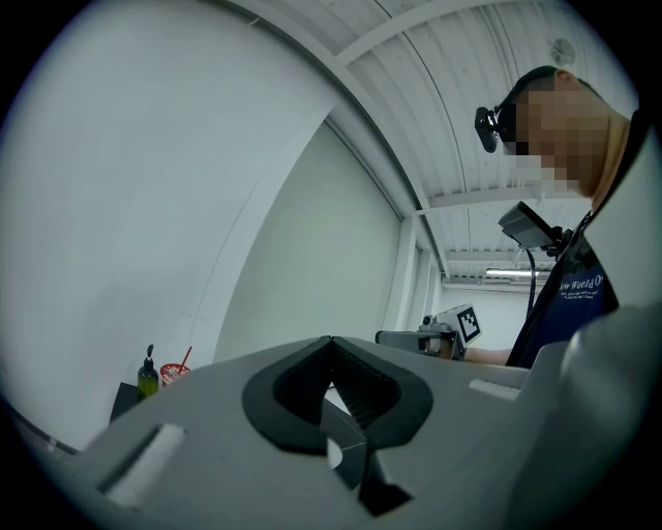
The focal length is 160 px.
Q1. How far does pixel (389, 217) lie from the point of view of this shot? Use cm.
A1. 181.4cm.

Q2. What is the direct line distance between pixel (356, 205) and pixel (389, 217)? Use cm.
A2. 64.6cm.

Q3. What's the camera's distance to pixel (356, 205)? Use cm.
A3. 139.0cm.

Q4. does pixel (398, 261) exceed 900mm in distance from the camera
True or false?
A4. True.

